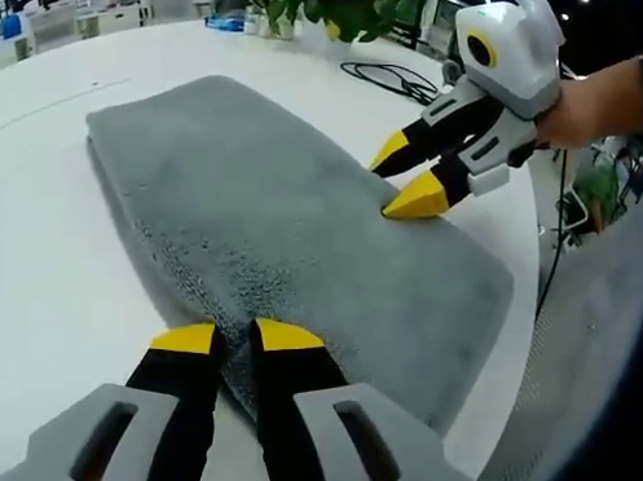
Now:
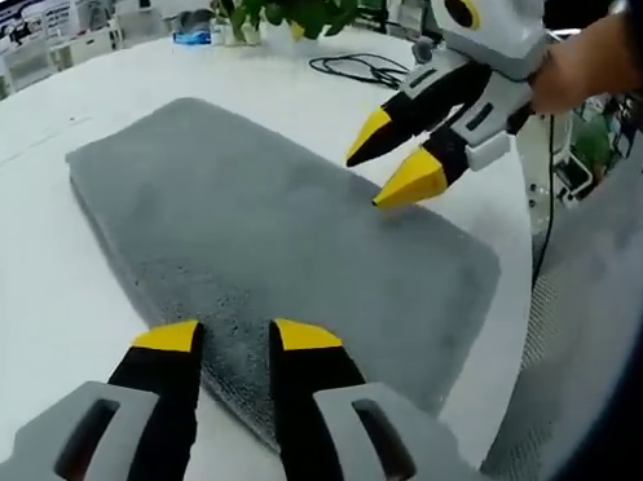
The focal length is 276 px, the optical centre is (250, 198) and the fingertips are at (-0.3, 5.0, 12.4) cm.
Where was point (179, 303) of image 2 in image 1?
[200, 280]
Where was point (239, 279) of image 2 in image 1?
[266, 264]
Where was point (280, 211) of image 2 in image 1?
[301, 199]
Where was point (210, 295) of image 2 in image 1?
[232, 277]
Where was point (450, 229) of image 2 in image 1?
[467, 242]
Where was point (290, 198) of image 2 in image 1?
[312, 189]
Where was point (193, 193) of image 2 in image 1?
[220, 169]
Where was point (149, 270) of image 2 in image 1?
[169, 243]
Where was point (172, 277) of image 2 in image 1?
[196, 254]
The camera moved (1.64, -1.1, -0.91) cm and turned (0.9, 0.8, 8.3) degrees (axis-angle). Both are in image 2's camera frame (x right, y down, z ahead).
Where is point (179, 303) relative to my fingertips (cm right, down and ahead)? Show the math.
Match in image 1: (200, 280)
Lens distortion: too large to triangulate
Depth by eye: about 13.1 cm
Right of the camera: about -3.6 cm
Down from the camera: about 5.4 cm
From the fingertips = (right, down, depth) - fingertips = (-3.6, 5.4, 13.1) - (-0.3, 5.0, 12.4) = (-3.3, 0.4, 0.7) cm
Would the fingertips close on that exact spot? maybe
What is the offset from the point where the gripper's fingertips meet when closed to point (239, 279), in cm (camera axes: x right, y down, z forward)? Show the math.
Match in image 1: (266, 264)
Lens distortion: small
Without the rotation = (266, 264) rotated by (-0.9, -0.8, -8.3) degrees = (272, 266)
Parallax in x = 272 - 239 = 33 px
Pixels from centre = 272 - 250 = 22 px
Depth = (focal length * move right - pixels from centre * move ahead) / parallax = (276 * 1.64 - 22 * (-0.91)) / 33 = (452.64 - (-20.02)) / 33 = 472.66 / 33 = 14.3 cm
Right of the camera = (x - centre x) * depth / focal length = (239 - 250) * 14.3 / 276 = -0.6 cm
Down from the camera = (y - centre y) * depth / focal length = (279 - 198) * 14.3 / 276 = 4.2 cm
From the fingertips = (right, down, depth) - fingertips = (-0.6, 4.2, 14.3) - (-0.3, 5.0, 12.4) = (-0.3, -0.8, 1.9) cm
Would the fingertips close on that exact spot? no
